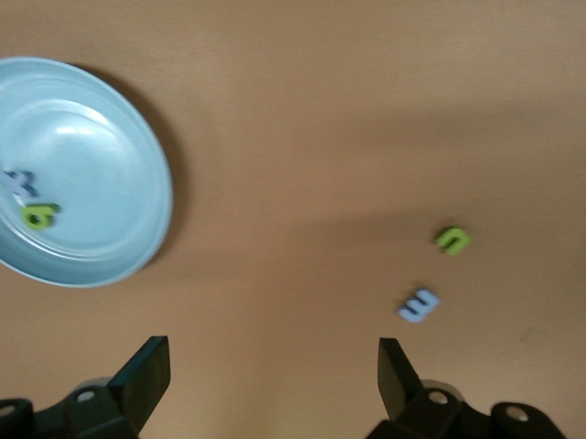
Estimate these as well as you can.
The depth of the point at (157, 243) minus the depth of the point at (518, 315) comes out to -5.7 cm.
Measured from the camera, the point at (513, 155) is 32.0 cm away.
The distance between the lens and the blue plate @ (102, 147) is 31.3 cm.
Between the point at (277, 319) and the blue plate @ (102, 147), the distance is 23.6 cm.
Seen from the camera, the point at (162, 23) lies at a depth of 28.5 cm.
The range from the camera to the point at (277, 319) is 37.5 cm.
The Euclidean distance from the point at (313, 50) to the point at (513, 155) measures 20.2 cm.
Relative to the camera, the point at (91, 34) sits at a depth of 28.8 cm.
